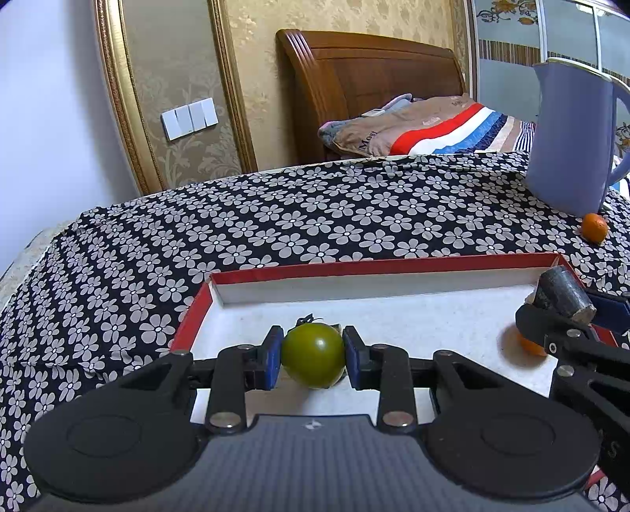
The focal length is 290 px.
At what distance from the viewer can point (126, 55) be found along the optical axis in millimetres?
538

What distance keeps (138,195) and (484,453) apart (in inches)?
37.19

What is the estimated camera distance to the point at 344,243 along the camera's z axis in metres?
0.31

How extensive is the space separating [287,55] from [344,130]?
1.320ft

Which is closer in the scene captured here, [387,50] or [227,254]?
[227,254]

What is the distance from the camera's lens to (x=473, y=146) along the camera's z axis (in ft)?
3.59

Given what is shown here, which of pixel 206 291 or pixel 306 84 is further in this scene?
pixel 306 84

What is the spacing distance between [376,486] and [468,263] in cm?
21.3

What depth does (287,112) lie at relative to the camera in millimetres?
1055

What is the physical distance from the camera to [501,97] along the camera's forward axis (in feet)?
7.77

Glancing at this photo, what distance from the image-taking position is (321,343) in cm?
13.2

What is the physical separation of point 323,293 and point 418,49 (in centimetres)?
192.8

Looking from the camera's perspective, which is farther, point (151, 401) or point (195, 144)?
point (195, 144)

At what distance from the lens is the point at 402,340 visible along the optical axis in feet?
0.67

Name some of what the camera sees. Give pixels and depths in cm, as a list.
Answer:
- green tomato [312, 354]: 13.0 cm
- striped blanket [425, 126]: 100.2 cm
- red-rimmed white tray [377, 266]: 22.3 cm

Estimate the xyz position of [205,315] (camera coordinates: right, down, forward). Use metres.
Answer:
(-0.085, 0.042, 0.222)

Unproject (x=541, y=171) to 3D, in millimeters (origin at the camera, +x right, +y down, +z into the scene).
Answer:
(356, -140, 337)

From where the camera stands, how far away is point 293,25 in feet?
2.95
